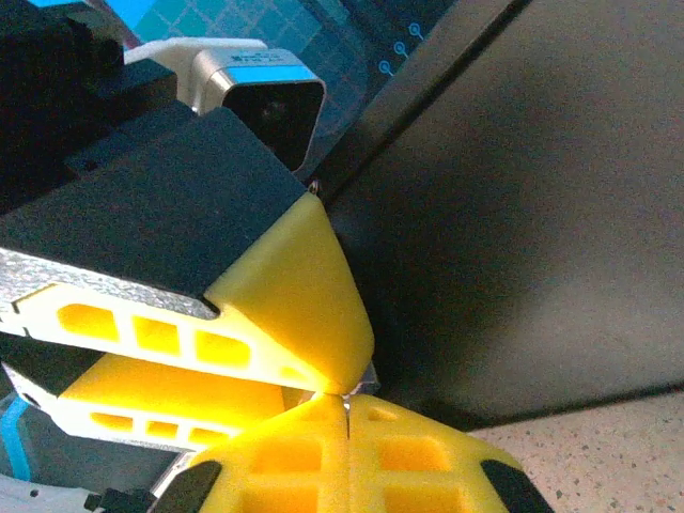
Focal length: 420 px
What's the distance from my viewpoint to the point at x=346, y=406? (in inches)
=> 3.3 inches.
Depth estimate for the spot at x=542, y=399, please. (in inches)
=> 3.2 inches.
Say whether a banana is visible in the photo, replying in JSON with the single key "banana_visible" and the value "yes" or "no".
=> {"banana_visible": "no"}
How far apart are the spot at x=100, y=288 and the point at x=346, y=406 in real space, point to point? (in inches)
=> 2.0 inches.
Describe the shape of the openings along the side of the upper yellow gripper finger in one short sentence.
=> The openings are roughly rectangular with rounded corners.
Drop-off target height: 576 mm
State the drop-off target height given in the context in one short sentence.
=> The drop-off target height is 576 mm.
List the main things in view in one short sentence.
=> Yellow gripper fingers with dark mounts, a small silvery camera-like device, a large dark panel, a speckled surface and a blue patterned area are in view.
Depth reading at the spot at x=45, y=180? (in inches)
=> 3.1 inches.
